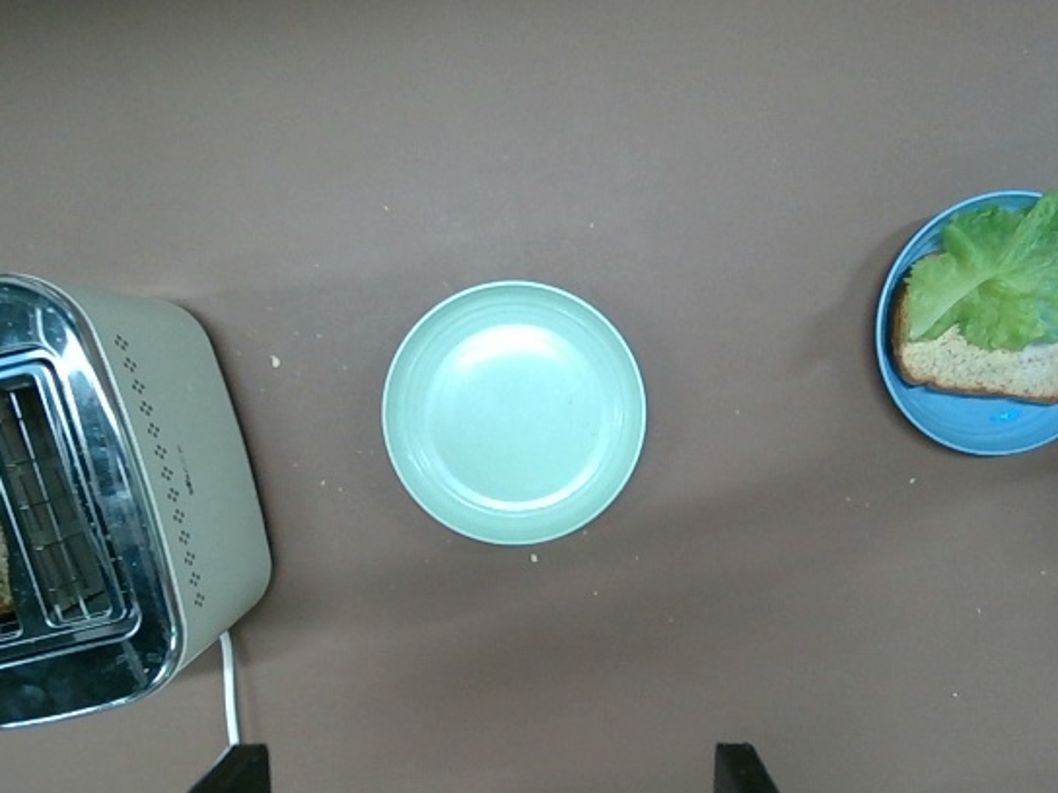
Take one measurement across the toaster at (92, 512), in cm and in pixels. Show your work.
Actual span: about 24.3 cm
Edge pixels: (92, 290), (92, 712)
Span in pixels = 712 - 290 = 422 px
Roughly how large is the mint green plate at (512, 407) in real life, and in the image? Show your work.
Actual span: about 19.7 cm
Edge pixels: (514, 282), (514, 543)
Span in pixels = 543 - 282 = 261 px
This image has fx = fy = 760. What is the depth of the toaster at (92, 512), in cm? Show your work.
Distance = focal length * actual span / span in pixels = 760 * 24.3 / 422 = 43.8 cm
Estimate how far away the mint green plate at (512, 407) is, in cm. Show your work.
Distance = focal length * actual span / span in pixels = 760 * 19.7 / 261 = 57.4 cm
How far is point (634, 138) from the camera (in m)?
0.563
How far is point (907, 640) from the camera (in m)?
0.624
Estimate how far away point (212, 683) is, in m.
0.615
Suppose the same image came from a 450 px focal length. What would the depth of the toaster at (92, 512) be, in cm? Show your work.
Distance = focal length * actual span / span in pixels = 450 * 24.3 / 422 = 25.9 cm
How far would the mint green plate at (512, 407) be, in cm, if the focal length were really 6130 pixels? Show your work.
Distance = focal length * actual span / span in pixels = 6130 * 19.7 / 261 = 462.7 cm
